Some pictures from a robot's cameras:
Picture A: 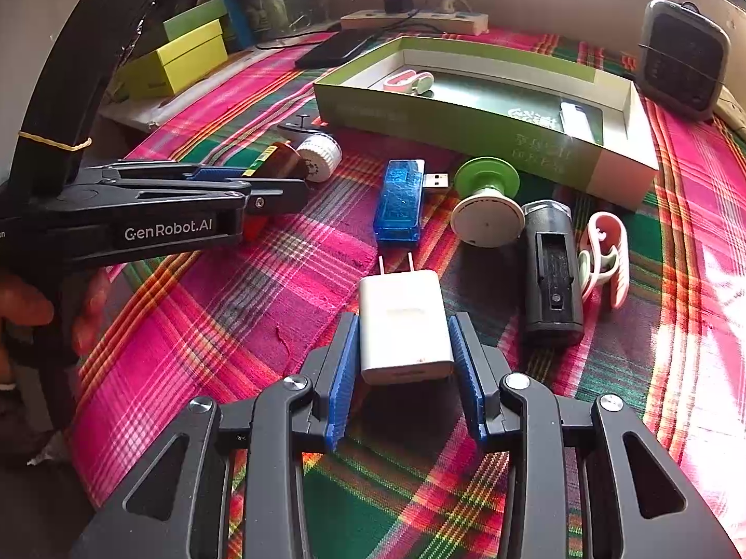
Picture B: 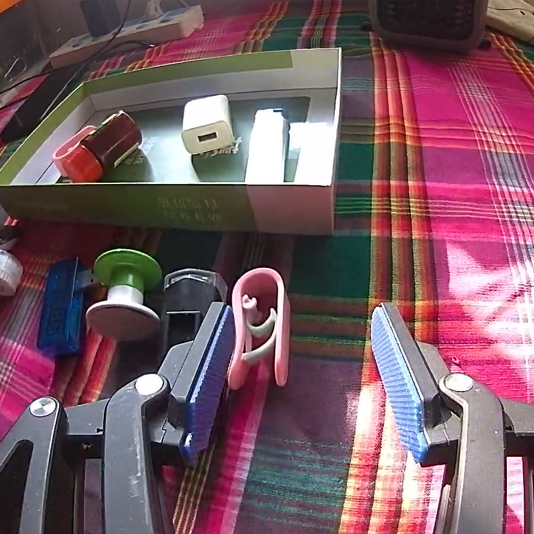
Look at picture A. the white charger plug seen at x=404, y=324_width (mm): 32
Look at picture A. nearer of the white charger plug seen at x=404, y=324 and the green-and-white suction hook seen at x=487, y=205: white charger plug
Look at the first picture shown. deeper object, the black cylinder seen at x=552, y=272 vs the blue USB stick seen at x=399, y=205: blue USB stick
